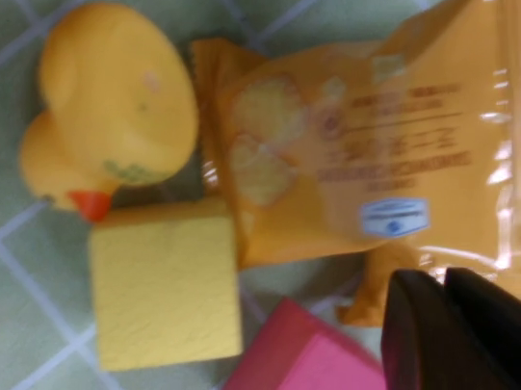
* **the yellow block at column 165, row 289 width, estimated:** 3.7 centimeters.
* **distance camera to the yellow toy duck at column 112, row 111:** 14.2 centimeters.
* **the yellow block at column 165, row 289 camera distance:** 15.1 centimeters.
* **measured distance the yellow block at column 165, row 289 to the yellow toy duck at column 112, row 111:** 4.8 centimeters.
